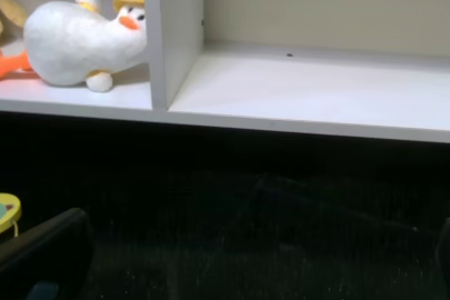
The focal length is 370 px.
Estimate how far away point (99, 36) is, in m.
0.308
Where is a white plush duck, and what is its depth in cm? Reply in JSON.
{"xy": [83, 47], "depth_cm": 30.7}
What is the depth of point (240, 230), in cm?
30.9
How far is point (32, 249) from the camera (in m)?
0.074
